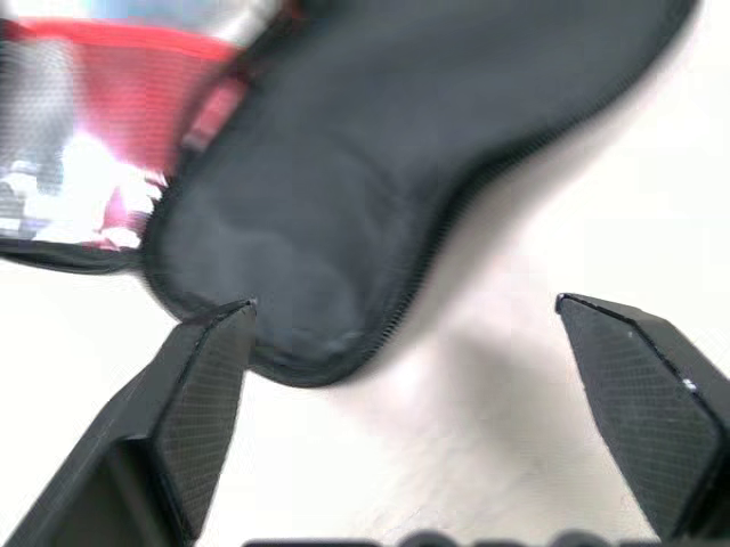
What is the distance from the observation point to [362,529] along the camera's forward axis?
145 millimetres

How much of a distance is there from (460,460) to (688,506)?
8.6 cm

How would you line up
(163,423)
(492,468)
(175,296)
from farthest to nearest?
(175,296) > (492,468) > (163,423)

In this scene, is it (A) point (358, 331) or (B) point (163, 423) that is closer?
(B) point (163, 423)

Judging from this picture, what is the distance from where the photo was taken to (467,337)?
0.522 feet

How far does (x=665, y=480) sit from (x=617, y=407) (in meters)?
0.014

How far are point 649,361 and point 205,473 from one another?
0.241 ft

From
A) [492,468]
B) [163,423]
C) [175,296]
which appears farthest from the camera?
[175,296]

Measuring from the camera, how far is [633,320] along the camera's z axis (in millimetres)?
77

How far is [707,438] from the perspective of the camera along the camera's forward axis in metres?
0.060

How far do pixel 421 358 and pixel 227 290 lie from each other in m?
0.084

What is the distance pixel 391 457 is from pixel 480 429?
0.102 ft

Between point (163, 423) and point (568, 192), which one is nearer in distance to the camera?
point (163, 423)

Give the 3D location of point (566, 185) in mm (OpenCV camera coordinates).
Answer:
(80, -34, 172)

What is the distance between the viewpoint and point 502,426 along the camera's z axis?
144 millimetres

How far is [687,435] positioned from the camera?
6.3 centimetres

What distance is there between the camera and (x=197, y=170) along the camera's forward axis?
221mm

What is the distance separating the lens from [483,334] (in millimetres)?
158

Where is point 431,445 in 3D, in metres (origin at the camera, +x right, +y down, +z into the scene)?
(0.024, 0.057, 0.149)

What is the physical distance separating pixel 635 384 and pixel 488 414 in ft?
0.255

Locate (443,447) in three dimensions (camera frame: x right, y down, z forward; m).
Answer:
(0.028, 0.057, 0.148)

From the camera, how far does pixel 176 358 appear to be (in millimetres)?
71
